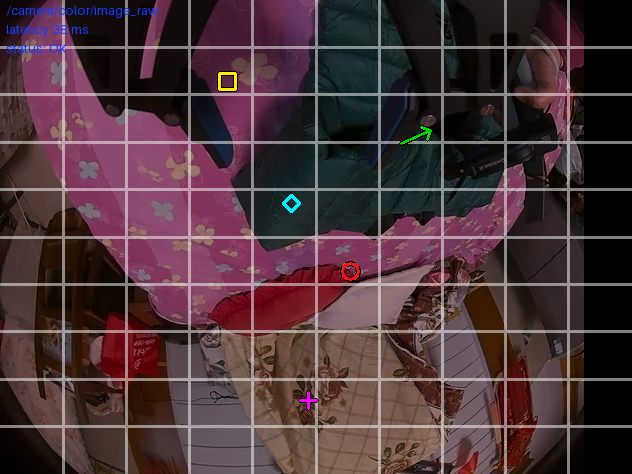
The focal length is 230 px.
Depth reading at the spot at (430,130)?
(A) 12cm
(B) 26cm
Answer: B
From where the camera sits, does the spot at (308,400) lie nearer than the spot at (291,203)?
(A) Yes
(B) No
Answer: B
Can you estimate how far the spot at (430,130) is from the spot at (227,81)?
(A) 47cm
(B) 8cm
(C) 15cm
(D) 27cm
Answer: D
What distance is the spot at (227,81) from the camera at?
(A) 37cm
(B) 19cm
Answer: B
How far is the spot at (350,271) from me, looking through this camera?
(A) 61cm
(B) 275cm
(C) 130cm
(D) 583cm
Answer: A
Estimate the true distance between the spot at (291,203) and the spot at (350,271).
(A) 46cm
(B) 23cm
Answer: A
